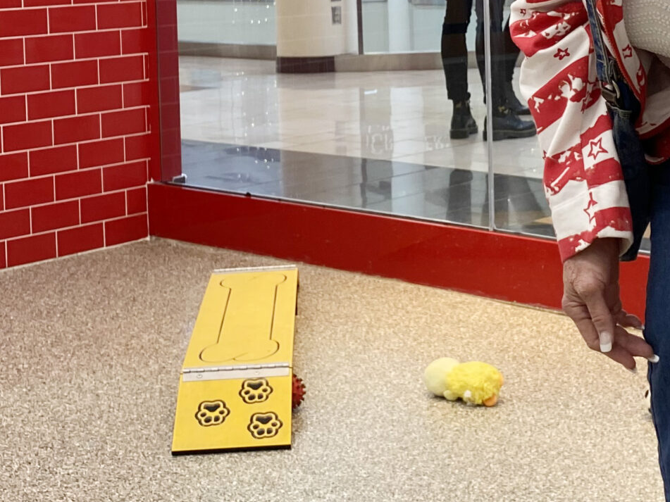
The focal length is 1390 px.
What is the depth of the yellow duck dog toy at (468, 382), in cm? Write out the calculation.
Opposite edges: (424, 375), (501, 388)
Real size ~ 16.4 cm
Size in the image = sqrt((501 - 424)**2 + (388 - 375)**2) = 78 px
Distance = focal length * real size / size in the image = 1390 * 16.4 / 78 = 292.3 cm
